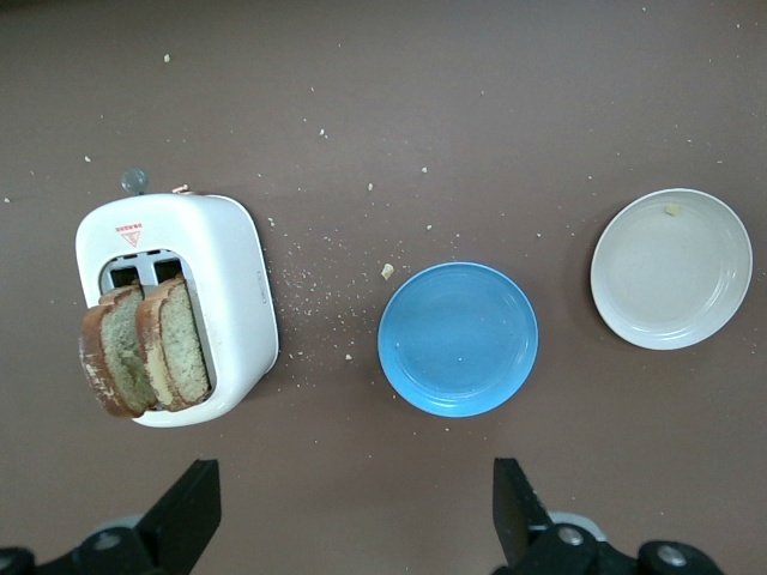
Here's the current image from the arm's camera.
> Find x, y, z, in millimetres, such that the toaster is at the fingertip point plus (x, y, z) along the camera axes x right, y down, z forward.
(-204, -111, 253)
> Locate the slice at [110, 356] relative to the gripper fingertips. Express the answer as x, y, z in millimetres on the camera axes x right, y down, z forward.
(-213, -11, 208)
